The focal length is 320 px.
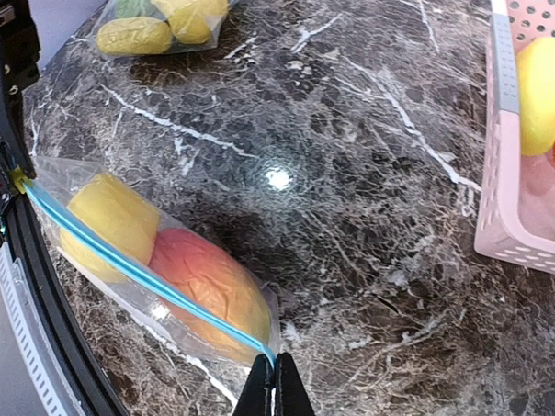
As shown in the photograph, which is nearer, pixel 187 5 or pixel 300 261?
pixel 300 261

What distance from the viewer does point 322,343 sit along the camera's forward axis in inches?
7.73

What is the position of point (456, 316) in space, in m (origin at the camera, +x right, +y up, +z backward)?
(0.117, -0.071, -0.176)

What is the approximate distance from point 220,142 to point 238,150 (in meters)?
0.021

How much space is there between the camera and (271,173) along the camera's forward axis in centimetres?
24.3

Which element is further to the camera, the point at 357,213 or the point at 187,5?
the point at 187,5

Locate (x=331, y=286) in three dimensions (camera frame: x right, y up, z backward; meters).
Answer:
(0.036, -0.053, -0.206)

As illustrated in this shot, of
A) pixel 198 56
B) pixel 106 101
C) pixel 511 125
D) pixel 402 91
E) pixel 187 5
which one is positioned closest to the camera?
pixel 511 125

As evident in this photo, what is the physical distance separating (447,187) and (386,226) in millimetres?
53

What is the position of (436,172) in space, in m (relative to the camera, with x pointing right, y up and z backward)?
(0.115, 0.026, -0.206)

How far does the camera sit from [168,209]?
0.262m

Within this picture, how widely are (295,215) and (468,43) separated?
22.6 cm

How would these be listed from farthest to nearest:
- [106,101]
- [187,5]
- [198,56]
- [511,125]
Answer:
[106,101] → [198,56] → [187,5] → [511,125]

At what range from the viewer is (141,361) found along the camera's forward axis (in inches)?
9.00

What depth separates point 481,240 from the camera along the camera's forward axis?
0.166 meters

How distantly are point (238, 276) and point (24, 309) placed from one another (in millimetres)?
324

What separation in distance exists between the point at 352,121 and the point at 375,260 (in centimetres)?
10.8

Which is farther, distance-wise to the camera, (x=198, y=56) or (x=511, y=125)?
(x=198, y=56)

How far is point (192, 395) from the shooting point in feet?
0.684

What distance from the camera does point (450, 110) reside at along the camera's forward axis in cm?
21.5

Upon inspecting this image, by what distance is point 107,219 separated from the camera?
16.4 cm

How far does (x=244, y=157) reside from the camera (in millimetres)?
254

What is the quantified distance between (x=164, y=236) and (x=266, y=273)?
79mm
